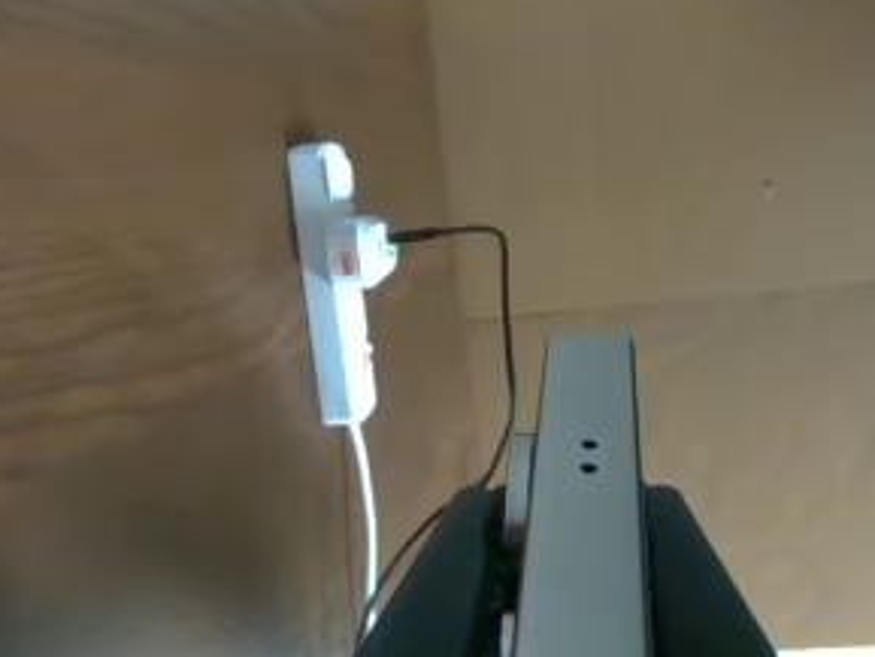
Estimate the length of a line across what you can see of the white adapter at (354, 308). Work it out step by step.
Physical size ≈ 20.2 cm
Edge pixels: (331, 145), (369, 412)
Size in pixels = √((369 - 331)² + (412 - 145)²) = 270 px
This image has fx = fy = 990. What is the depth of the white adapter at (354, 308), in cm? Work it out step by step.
Distance = focal length × physical size / size in pixels = 990 × 20.2 / 270 = 74.1 cm
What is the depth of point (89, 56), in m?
0.486
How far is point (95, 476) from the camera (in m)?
0.454
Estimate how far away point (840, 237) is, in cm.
106.4
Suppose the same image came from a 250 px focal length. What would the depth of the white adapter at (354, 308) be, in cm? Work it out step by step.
Distance = focal length × physical size / size in pixels = 250 × 20.2 / 270 = 18.7 cm
